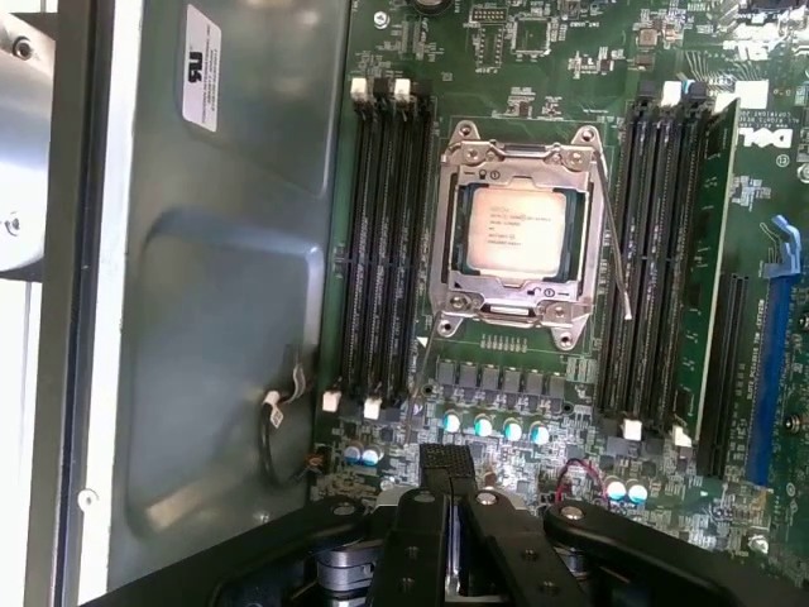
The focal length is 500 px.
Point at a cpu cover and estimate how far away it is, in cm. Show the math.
Position in the image: (449, 228)
Endpoints: (434, 233), (617, 240)
Size in the image = sqrt((617 - 434)^2 + (240 - 233)^2) = 183 px
True size ≈ 8.4 cm
Distance from the camera = focal length * true size / size in the image = 500 * 8.4 / 183 = 23.0 cm
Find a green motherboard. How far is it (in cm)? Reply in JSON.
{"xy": [530, 51], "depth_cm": 23.1}
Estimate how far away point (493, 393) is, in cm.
23.7
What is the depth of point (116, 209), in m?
0.105
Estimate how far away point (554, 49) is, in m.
0.229
